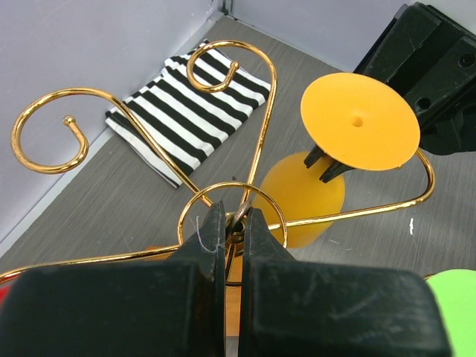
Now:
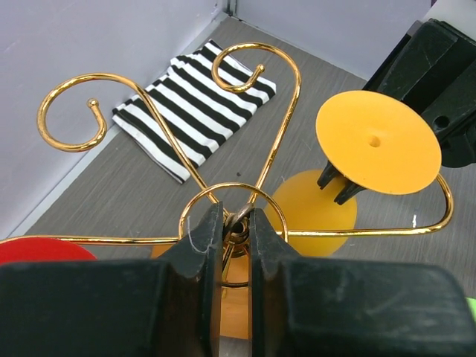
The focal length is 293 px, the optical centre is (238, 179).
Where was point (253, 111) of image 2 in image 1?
[248, 114]
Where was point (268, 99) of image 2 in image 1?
[264, 101]
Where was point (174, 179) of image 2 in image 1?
[168, 183]
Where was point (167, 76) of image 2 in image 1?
[161, 78]
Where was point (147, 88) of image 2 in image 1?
[141, 90]
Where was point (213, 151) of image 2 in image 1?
[208, 154]
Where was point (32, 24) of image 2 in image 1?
[19, 29]
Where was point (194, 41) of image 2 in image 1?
[189, 41]
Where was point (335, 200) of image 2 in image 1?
moved
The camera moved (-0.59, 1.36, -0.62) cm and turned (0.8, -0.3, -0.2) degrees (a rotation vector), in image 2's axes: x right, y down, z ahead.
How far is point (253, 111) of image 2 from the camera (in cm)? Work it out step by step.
In image 1: (248, 114)
Lens distortion: small
Without the rotation = (248, 114) rotated by (-0.8, 0.3, 0.2) degrees = (250, 118)
Disparity in y = 118 - 111 = 7 px, too small to triangulate
Depth ≈ 57.3 cm
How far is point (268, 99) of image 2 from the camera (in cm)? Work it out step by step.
In image 1: (264, 101)
Lens distortion: small
Without the rotation = (264, 101) rotated by (-0.8, 0.3, 0.2) degrees = (266, 105)
Disparity in y = 105 - 99 = 6 px, too small to triangulate
Depth ≈ 59.1 cm
